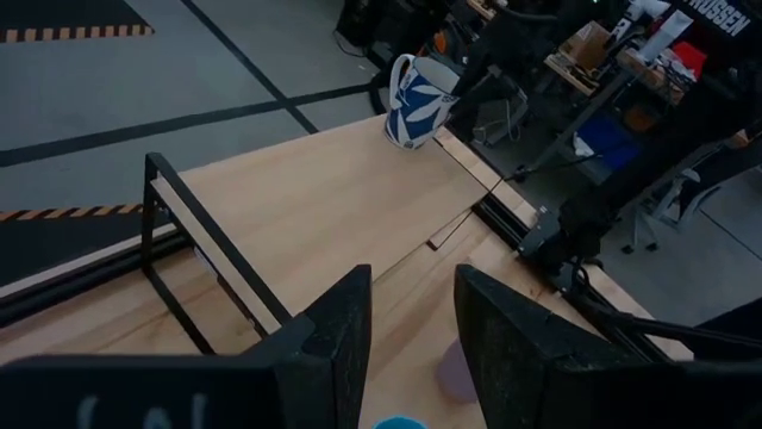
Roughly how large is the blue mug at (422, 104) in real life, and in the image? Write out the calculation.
Actual size ≈ 12.0 cm
Edge pixels: (418, 147), (427, 58)
Size in the image = √((427 - 418)² + (147 - 58)²) = 89 px
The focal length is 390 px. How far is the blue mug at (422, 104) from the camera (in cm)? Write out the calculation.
Distance from the camera = focal length · actual size / size in the image = 390 · 12.0 / 89 = 52.6 cm
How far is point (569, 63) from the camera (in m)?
2.570
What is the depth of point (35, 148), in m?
1.374
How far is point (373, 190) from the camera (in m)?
0.474
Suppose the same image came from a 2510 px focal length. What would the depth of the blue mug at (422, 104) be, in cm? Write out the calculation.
Distance from the camera = focal length · actual size / size in the image = 2510 · 12.0 / 89 = 338.4 cm
